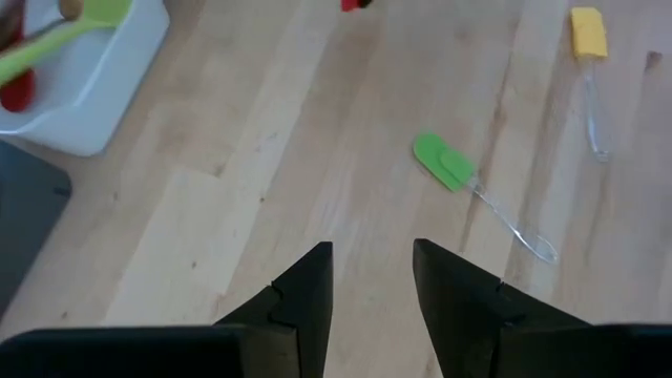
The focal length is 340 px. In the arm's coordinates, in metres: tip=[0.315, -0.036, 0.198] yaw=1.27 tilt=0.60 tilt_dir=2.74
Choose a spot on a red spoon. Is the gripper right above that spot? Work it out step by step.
Red spoon: pixel (17, 92)
Spot straight below the gripper: (334, 269)
Error right in the picture: about -0.308 m
Error up in the picture: about 0.164 m
Picture right, in the arm's axes = (cos(yaw), sin(yaw)) = (cos(1.27), sin(1.27)) = (0.296, 0.955)
Picture up, in the arm's axes = (-sin(yaw), cos(yaw)) = (-0.955, 0.296)
Move = error right * picture right + error up * picture up = -0.308 * (0.296, 0.955) + 0.164 * (-0.955, 0.296) = (-0.248, -0.246) m
New position = tip + move = (0.315, -0.036) + (-0.248, -0.246) = (0.067, -0.282) m
Length of the move = sqrt((-0.248)^2 + (-0.246)^2) = 0.349 m
Lined up (within 0.02 m)? 0.349 >= 0.02, so no
